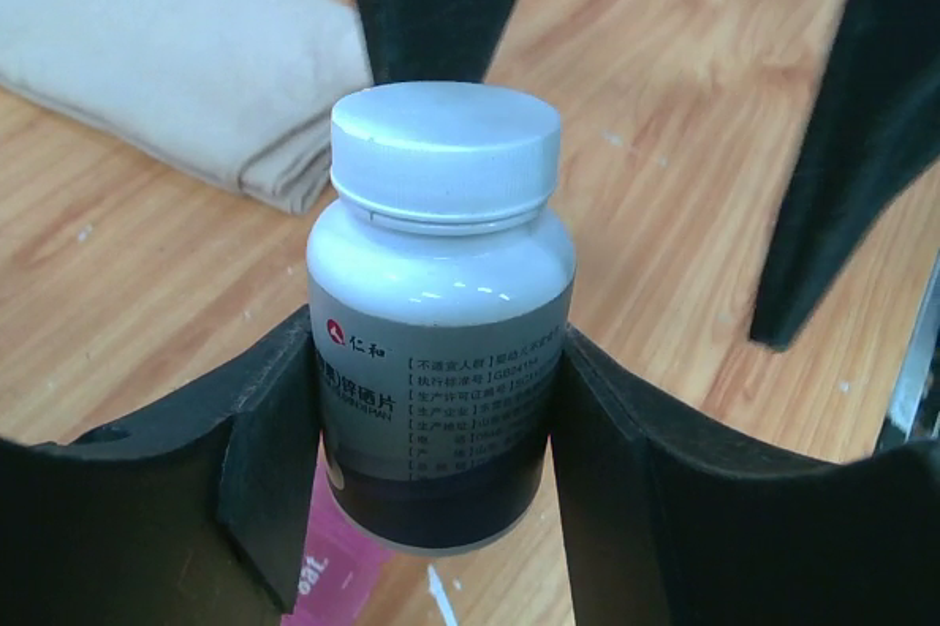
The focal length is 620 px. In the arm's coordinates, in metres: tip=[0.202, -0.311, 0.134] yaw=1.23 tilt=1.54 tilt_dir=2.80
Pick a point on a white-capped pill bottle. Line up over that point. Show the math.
White-capped pill bottle: pixel (442, 255)
Going straight down, the gripper lands at: (440, 329)
Error right in the image ≈ -0.001 m
Error up in the image ≈ -0.018 m (as if seen from straight overhead; perspective puts the point's pixel above the landing spot)
Image right, in the arm's axes = (cos(yaw), sin(yaw)) = (cos(1.23), sin(1.23)) = (0.334, 0.942)
Image up, in the arm's axes = (-sin(yaw), cos(yaw)) = (-0.942, 0.334)
Move = error right · image right + error up · image up = -0.001 · (0.334, 0.942) + (-0.018) · (-0.942, 0.334) = (0.017, -0.007) m
Target = tip + move = (0.202, -0.311) + (0.017, -0.007) = (0.219, -0.318) m
Distance to move = √(0.017² + (-0.007)²) = 0.018 m
Lined up before the move (within 0.02 m)? 0.018 < 0.02, so yes
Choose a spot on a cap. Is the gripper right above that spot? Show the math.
Cap: pixel (424, 150)
Going straight down, the gripper lands at: (440, 329)
Error right in the image ≈ -0.004 m
Error up in the image ≈ -0.011 m (as if seen from straight overhead; perspective puts the point's pixel above the landing spot)
Image right, in the arm's axes = (cos(yaw), sin(yaw)) = (cos(1.23), sin(1.23)) = (0.334, 0.942)
Image up, in the arm's axes = (-sin(yaw), cos(yaw)) = (-0.942, 0.334)
Move = error right · image right + error up · image up = -0.004 · (0.334, 0.942) + (-0.011) · (-0.942, 0.334) = (0.009, -0.007) m
Target = tip + move = (0.202, -0.311) + (0.009, -0.007) = (0.211, -0.318) m
Distance to move = √(0.009² + (-0.007)²) = 0.011 m
Lined up (within 0.02 m)? 0.011 < 0.02, so yes
